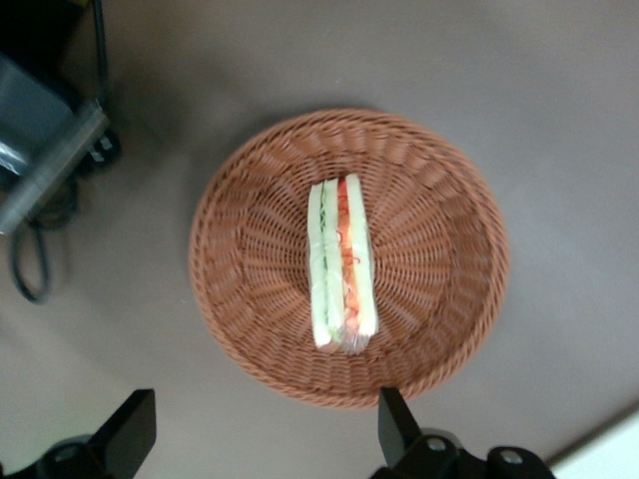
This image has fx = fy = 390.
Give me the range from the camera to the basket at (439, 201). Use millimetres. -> The camera is 378 millimetres from the basket at (439, 201).
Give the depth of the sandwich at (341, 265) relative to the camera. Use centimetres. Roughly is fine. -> Roughly 33 centimetres from the viewpoint.
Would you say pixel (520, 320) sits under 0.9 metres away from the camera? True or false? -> True.
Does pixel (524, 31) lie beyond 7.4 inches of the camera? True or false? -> True.
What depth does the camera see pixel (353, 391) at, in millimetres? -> 405 millimetres.
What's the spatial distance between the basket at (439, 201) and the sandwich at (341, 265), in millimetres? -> Best guess: 126 millimetres.
